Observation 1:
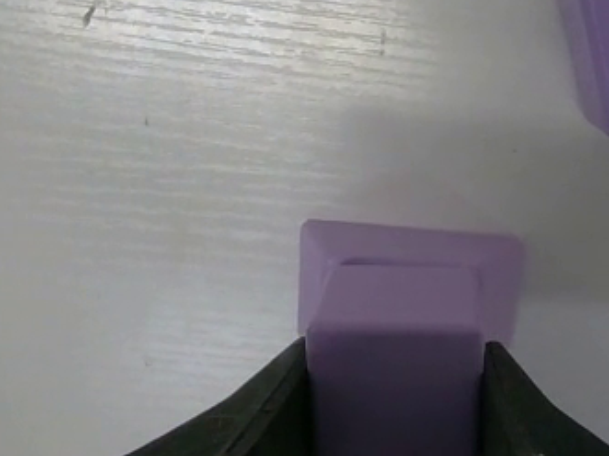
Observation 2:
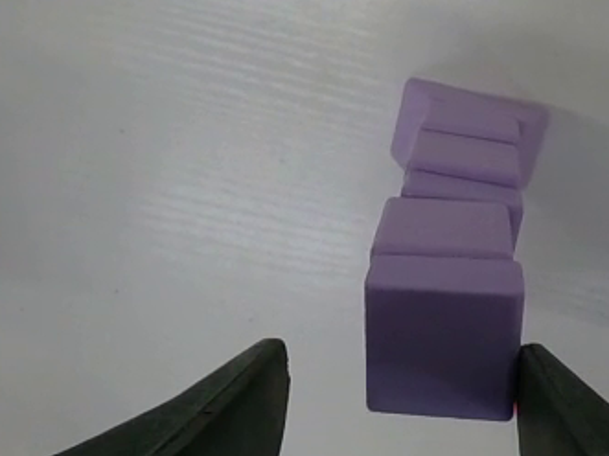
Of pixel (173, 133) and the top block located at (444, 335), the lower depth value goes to the top block located at (444, 335).
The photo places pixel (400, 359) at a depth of 5.5 in.
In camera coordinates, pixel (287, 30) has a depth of 10.4 in.
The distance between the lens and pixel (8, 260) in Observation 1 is 7.6 in.
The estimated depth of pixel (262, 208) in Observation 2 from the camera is 11.5 in.
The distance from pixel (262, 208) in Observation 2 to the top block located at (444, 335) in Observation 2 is 6.5 in.
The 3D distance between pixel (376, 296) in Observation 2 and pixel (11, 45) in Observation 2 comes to 8.3 in.
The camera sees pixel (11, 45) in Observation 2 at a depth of 11.4 in.
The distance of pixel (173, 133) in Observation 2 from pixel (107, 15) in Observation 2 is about 1.8 in.
